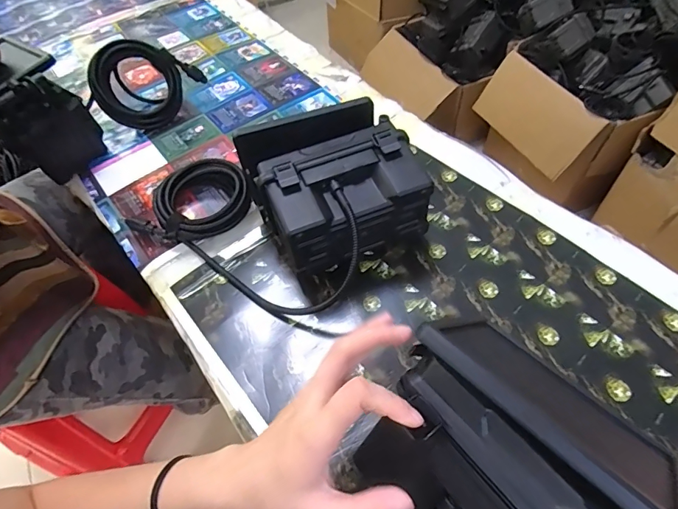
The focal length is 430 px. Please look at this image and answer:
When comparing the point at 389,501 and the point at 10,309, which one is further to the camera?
the point at 10,309

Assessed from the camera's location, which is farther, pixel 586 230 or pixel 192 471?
pixel 586 230

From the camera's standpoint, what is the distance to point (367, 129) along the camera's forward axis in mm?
477

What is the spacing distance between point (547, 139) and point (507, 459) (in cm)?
120.3

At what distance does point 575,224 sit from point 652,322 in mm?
137

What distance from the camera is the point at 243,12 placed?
841 millimetres

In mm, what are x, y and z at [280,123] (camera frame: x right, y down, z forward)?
(-65, -144, 474)

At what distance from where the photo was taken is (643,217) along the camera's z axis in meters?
1.141

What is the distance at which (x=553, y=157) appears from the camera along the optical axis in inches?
47.70

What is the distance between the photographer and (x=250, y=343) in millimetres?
448

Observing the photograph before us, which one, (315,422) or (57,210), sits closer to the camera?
(315,422)

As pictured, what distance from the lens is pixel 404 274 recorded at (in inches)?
19.20

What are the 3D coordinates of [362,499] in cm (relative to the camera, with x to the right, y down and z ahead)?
(1.4, 14.4, 25.3)

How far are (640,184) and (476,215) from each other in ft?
2.895

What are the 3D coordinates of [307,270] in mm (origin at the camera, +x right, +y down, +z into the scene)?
(-34, 17, 469)

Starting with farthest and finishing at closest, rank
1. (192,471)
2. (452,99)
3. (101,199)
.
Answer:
(452,99), (101,199), (192,471)

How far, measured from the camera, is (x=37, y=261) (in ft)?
2.125

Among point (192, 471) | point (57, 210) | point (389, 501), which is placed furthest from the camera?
point (57, 210)

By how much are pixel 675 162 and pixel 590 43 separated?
0.449 m

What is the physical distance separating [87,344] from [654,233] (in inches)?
51.64

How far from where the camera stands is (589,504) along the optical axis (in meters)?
0.234

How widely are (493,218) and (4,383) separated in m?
0.686

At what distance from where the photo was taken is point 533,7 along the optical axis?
1272mm
